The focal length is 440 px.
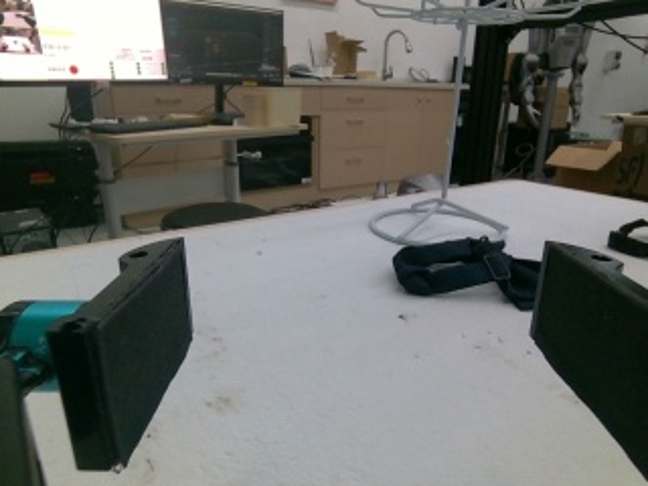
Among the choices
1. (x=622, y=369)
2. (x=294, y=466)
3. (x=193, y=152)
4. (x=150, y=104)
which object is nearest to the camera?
(x=622, y=369)

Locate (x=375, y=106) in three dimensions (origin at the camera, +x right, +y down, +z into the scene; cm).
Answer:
(36.9, -98.0, 314.4)

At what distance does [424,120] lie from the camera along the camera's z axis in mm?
3416

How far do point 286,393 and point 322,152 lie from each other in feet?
9.57

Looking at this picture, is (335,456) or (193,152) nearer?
(335,456)

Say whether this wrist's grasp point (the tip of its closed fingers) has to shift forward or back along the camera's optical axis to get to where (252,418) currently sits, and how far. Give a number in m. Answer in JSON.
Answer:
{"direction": "forward", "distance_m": 0.074}

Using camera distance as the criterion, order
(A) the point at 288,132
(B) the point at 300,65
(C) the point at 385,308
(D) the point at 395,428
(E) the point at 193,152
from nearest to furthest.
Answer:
(D) the point at 395,428 < (C) the point at 385,308 < (A) the point at 288,132 < (E) the point at 193,152 < (B) the point at 300,65

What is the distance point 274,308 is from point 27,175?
8.488 feet

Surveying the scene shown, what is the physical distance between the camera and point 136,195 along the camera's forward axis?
1.78m

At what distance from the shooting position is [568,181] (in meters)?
2.18

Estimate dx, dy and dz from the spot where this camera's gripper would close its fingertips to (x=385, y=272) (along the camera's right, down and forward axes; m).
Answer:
(0.039, 0.016, 0.229)

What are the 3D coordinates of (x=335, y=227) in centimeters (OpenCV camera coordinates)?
(1.1, -1.6, 45.0)

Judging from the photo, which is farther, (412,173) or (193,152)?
(412,173)

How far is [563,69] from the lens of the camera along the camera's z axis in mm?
3339

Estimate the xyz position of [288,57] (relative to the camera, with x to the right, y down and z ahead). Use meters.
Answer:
(-0.246, -1.286, 3.026)

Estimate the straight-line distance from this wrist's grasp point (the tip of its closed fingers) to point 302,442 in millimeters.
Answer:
97

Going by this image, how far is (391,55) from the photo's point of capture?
343.4 cm

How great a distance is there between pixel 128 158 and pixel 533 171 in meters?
2.99

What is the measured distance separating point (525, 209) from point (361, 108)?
2.71 metres

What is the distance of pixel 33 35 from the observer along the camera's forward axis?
4.407 feet

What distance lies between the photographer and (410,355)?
235 millimetres

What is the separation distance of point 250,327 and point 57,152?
100.07 inches

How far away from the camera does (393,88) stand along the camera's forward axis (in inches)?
124.98

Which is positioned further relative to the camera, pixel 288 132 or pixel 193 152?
pixel 193 152

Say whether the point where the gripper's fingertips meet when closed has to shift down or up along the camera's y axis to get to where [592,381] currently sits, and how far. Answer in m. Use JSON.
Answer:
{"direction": "down", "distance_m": 0.020}

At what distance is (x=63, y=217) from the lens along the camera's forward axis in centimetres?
243.8

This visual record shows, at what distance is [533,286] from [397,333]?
0.367 feet
